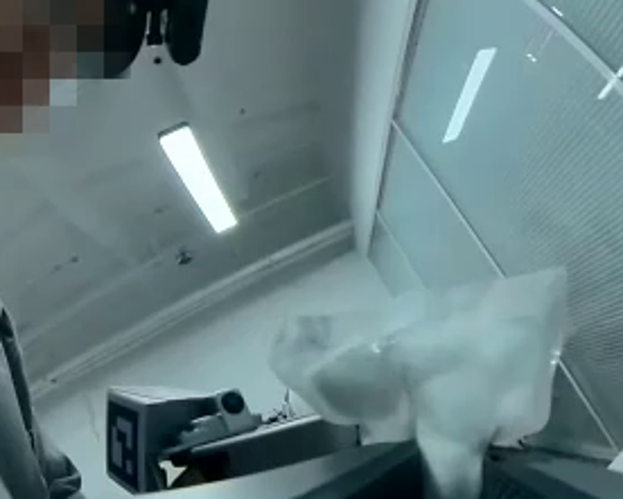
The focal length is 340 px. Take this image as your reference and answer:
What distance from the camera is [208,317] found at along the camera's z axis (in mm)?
4142

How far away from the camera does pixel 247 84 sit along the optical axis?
2.863m

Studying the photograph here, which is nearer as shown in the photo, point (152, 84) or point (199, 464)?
point (199, 464)

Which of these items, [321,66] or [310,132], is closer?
[321,66]

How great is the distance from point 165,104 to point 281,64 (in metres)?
0.966

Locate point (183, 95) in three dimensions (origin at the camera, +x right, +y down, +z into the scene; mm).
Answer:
(-1068, -1201, 2776)

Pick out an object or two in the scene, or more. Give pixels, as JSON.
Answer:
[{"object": "tissue", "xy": [434, 360]}]

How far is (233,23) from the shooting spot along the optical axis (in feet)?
7.863

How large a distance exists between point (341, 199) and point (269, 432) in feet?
11.967

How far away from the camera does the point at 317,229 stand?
4248mm

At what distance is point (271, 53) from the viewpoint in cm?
267.5

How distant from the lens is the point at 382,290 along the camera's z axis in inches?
149.60

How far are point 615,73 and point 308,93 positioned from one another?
108.62 inches

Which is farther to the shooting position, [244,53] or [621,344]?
[244,53]

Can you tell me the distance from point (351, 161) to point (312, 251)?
1.341 meters

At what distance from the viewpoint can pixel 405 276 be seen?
301.3 centimetres

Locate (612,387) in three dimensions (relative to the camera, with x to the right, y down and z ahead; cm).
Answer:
(124.3, 60.7, 99.7)

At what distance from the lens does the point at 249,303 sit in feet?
13.436
